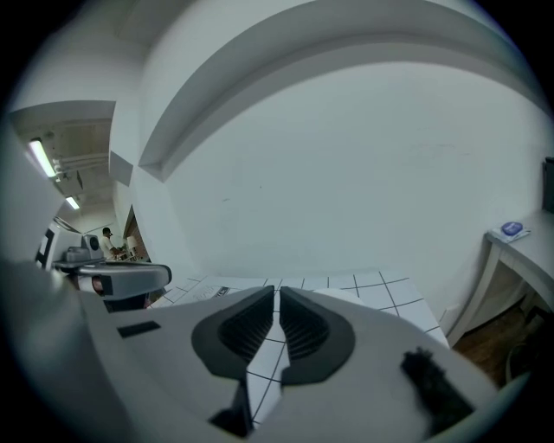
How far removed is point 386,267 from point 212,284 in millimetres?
598

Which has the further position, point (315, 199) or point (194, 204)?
point (194, 204)

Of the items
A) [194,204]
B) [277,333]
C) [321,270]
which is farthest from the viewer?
[194,204]

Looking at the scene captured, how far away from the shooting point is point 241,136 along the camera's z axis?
1.316 feet

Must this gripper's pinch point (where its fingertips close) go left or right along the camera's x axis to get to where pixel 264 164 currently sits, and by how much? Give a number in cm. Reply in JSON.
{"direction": "left", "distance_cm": 3.9}

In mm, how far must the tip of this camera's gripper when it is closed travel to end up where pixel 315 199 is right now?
308

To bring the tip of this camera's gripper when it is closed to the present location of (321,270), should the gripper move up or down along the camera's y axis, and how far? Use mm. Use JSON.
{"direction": "down", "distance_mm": 116}

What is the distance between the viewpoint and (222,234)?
22.64 inches

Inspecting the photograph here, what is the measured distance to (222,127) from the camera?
41.8 cm

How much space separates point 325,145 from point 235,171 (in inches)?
12.38

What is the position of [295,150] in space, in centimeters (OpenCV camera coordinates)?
(4.9, -20.4, 35.0)

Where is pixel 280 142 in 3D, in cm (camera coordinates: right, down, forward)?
(0.6, -23.8, 35.8)

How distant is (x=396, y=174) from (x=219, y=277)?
67.3 centimetres

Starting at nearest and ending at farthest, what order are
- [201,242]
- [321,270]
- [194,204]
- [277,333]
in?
[277,333] < [321,270] < [194,204] < [201,242]

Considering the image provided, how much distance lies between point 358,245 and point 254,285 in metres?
0.338

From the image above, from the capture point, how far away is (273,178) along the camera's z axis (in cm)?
40.1

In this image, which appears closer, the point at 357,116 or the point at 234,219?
the point at 357,116

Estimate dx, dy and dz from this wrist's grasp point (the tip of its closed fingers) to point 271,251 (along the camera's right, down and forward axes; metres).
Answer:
(-0.021, 0.060, 0.378)

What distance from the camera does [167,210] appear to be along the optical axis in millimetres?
717

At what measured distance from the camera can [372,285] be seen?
249 mm

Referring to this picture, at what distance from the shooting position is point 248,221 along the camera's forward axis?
0.491 metres

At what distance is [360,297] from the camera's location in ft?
0.758

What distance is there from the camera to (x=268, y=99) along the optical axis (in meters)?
0.327

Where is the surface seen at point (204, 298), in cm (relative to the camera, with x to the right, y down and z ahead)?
(-24.2, 25.1, 35.8)

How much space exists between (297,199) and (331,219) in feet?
0.382

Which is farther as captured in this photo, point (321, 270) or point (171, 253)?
point (171, 253)

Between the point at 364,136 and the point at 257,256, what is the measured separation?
0.542 meters
